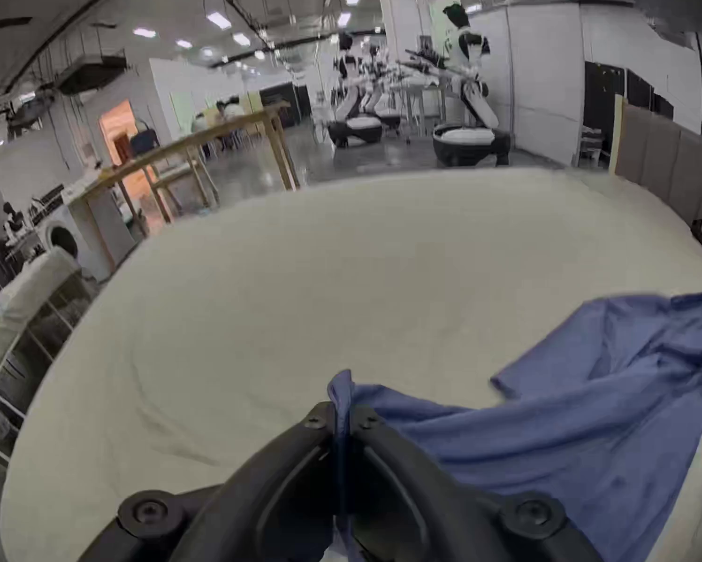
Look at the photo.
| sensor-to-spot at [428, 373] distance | 288 mm. |
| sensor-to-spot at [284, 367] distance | 323 mm. |
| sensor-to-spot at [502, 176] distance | 764 mm. |
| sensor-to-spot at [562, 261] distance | 402 mm. |
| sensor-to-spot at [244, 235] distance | 648 mm. |
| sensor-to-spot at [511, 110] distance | 2349 mm. |
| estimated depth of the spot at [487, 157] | 2005 mm. |
